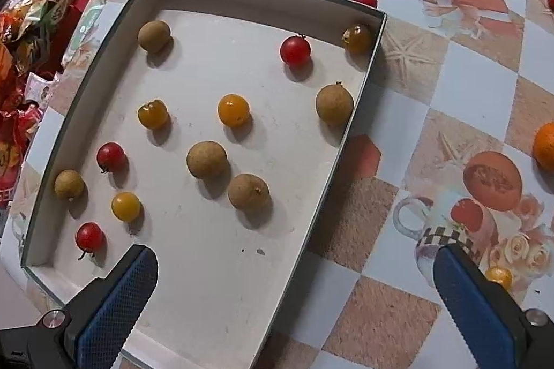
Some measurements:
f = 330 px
Operator: Would you say the brown fruit at (x=333, y=104) is narrower than 0.5 inches?
Robot: no
Operator: With respect to the brown fruit at (x=333, y=104), is the tray at (x=226, y=263) on the right or the left as seen in the photo?
Robot: left
Operator: Where the red cherry tomato at (x=294, y=50) currently is, that's where the brown fruit at (x=333, y=104) should go; what's the move in the camera's left/right, up/down and forward/back directions? Give it in inches.
Robot: left 1.0 inches, then up 1.6 inches, then forward 0.7 inches
Operator: To place the brown fruit at (x=333, y=104) at the tray at (x=226, y=263), would a person move it down or up in the picture?
Robot: down
